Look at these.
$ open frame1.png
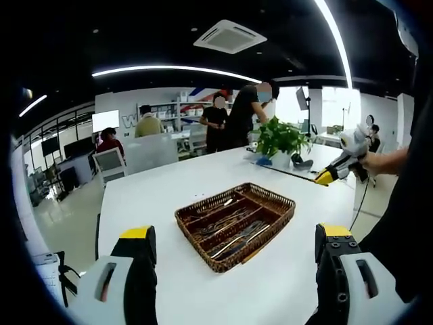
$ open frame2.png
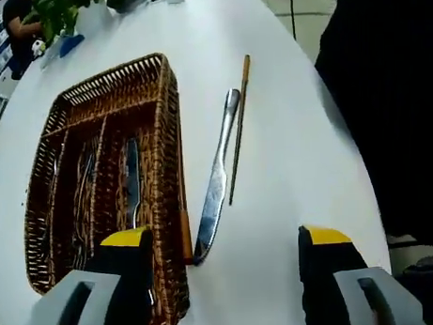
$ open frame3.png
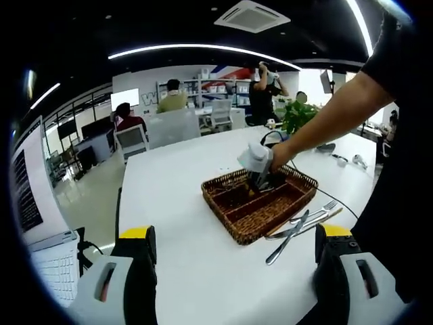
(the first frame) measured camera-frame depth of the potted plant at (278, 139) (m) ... 0.80
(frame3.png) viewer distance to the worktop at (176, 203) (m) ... 0.46
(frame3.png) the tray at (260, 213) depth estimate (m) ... 0.41
